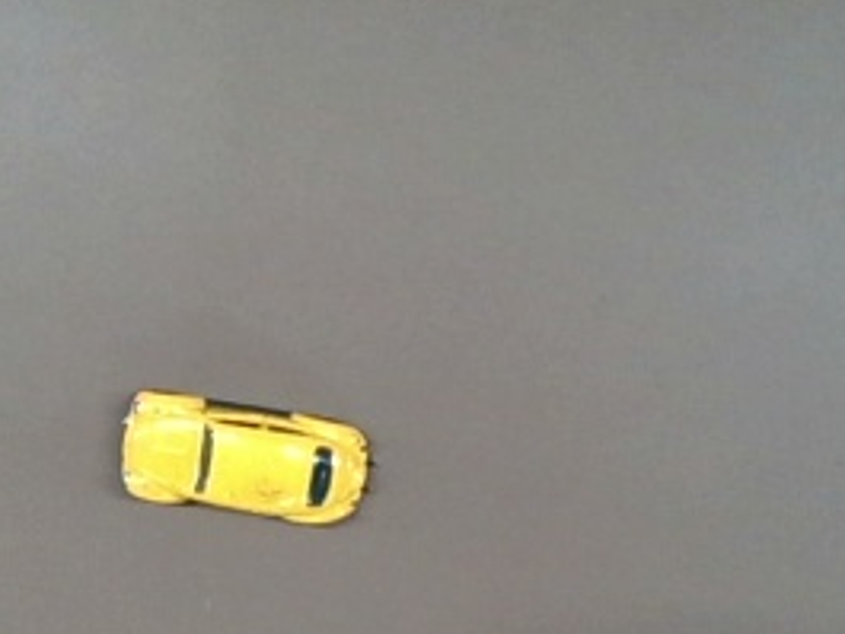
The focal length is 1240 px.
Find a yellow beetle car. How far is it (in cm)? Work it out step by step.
Location: (199, 450)
Opposite edges: (125, 441), (365, 477)
Size in the image = √((365 − 125)² + (477 − 441)²) = 243 px
Real size ≈ 10.4 cm
Distance = focal length × real size / size in the image = 1240 × 10.4 / 243 = 53.1 cm
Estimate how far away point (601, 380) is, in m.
0.540
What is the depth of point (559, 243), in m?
0.530
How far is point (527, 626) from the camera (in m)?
0.560
